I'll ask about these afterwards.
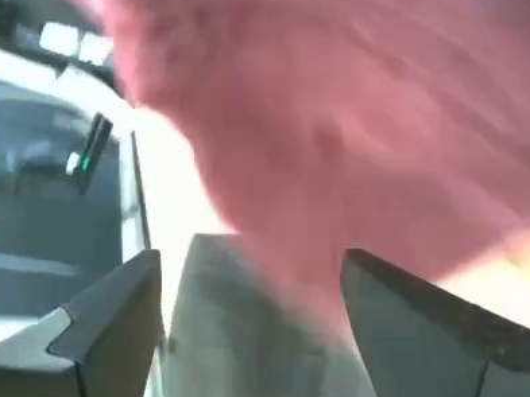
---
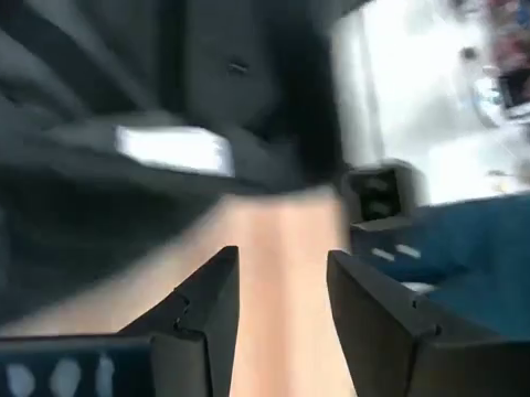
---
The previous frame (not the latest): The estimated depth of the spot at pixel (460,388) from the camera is 67 millimeters.
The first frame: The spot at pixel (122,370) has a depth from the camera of 73 millimeters.
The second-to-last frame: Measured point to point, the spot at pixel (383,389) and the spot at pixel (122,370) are 51 millimeters apart.
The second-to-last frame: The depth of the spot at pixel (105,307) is 71 millimeters.
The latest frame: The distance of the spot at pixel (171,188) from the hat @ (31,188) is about 64 millimeters.
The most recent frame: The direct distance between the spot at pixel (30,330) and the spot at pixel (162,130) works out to 109 millimeters.
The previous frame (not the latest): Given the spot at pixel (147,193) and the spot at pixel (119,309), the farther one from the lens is the spot at pixel (147,193).
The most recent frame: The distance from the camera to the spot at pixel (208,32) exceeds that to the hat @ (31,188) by 93 millimeters.
